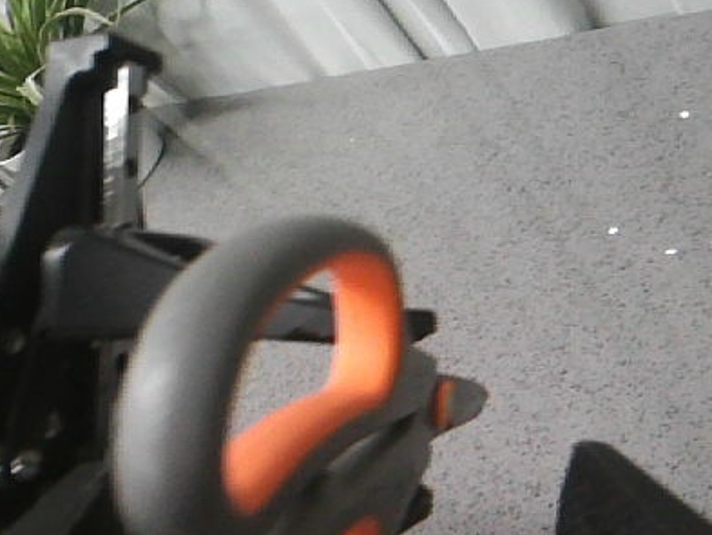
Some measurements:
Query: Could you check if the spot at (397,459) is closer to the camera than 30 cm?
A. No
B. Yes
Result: B
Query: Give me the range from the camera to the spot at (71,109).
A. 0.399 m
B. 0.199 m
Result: B
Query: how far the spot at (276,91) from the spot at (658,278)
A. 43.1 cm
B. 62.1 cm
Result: B
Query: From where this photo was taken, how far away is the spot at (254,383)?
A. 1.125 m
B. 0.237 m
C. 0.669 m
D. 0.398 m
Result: C
